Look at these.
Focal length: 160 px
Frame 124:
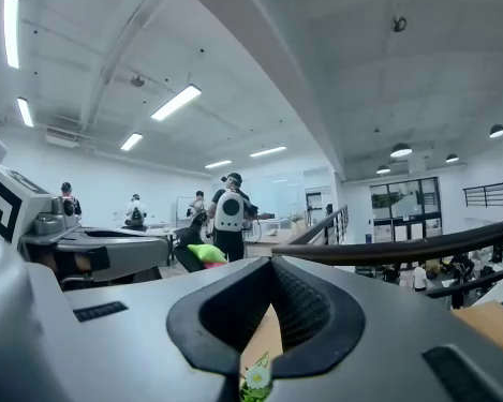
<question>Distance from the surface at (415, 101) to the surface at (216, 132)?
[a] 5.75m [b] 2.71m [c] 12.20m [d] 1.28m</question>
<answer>a</answer>
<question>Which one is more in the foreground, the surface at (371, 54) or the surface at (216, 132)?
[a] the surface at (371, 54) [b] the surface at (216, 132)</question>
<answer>a</answer>
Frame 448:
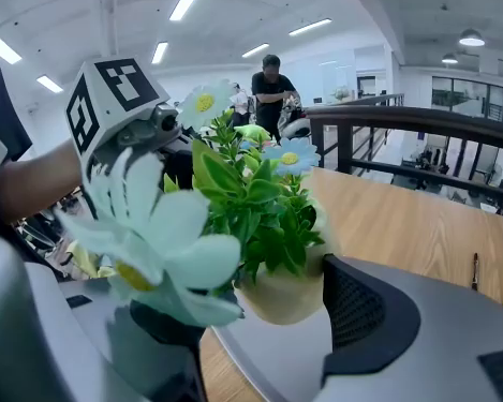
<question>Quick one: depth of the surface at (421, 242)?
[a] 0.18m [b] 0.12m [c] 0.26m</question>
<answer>c</answer>
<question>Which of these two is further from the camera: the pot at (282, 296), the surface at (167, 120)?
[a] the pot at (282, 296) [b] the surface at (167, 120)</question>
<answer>b</answer>
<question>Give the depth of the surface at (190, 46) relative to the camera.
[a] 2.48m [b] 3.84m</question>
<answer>b</answer>
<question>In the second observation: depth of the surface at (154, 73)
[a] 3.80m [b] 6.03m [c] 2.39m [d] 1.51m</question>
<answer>a</answer>
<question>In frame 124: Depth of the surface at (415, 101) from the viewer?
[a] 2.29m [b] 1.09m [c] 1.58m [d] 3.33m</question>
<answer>a</answer>
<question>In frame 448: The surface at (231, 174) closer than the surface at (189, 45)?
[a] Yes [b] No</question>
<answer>a</answer>
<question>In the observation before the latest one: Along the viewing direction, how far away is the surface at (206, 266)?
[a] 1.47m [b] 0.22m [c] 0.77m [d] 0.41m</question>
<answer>a</answer>
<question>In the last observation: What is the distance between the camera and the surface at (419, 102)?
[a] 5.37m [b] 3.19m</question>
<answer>b</answer>
